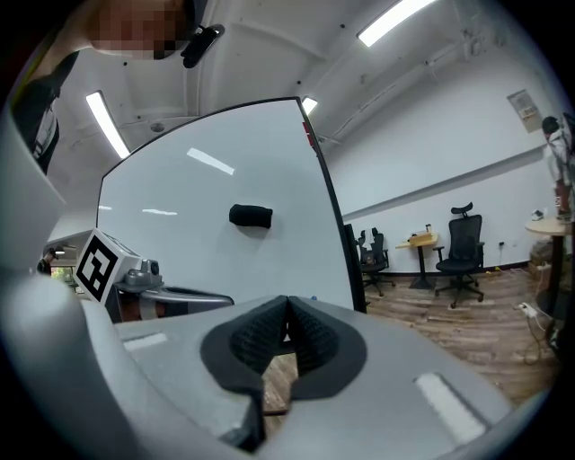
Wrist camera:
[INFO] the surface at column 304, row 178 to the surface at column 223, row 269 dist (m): 0.376
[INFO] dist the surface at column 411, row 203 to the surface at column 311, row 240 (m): 2.469
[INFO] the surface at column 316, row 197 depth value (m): 0.411
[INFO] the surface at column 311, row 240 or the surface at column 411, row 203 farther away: surface at column 411, row 203
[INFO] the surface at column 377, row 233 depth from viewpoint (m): 2.433
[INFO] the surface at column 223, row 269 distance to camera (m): 0.370
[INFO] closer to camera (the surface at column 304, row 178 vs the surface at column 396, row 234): surface at column 304, row 178
